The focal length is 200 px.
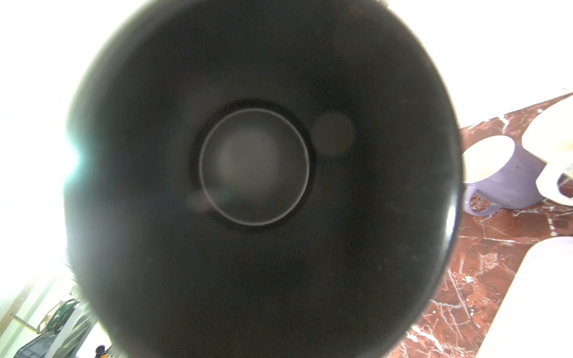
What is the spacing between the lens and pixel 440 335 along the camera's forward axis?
331mm

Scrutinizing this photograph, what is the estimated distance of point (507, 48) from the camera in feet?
1.303

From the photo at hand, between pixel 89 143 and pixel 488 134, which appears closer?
pixel 89 143

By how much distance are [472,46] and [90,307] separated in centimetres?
66.5

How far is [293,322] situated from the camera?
70 mm

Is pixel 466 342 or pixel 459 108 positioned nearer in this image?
pixel 466 342

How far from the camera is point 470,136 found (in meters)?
0.513

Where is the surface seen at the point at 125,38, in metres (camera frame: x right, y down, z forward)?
(-0.043, -0.037, 0.056)

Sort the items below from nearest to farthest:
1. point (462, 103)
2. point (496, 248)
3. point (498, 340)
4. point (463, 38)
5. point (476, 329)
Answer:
point (498, 340) < point (476, 329) < point (496, 248) < point (463, 38) < point (462, 103)

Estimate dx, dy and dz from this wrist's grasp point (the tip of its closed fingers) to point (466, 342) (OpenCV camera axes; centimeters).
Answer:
(27.9, 17.4, 20.3)

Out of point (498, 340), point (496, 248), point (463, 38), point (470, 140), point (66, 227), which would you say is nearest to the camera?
point (66, 227)

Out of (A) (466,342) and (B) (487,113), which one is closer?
(A) (466,342)

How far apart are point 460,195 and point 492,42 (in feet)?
1.871

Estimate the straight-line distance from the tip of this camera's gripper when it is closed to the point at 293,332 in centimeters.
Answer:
2.9

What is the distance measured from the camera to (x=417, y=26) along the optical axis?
0.458 metres

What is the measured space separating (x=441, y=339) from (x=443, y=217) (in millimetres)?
412

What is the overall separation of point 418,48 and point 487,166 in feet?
1.305

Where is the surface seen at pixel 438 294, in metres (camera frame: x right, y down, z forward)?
(0.293, 0.196, 0.369)

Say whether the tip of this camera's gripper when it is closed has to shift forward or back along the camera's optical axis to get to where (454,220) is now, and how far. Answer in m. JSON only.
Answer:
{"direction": "back", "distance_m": 0.034}

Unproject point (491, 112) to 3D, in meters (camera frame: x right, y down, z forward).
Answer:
(0.526, -0.157, 0.498)

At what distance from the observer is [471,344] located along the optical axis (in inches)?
11.48

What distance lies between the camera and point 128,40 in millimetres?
57

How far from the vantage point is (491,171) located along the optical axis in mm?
314

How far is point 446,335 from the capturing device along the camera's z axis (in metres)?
0.323

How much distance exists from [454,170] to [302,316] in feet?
0.222

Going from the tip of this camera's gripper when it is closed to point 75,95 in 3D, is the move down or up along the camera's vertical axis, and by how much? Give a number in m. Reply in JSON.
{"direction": "up", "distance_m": 0.073}

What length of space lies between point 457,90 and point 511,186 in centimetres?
32.9
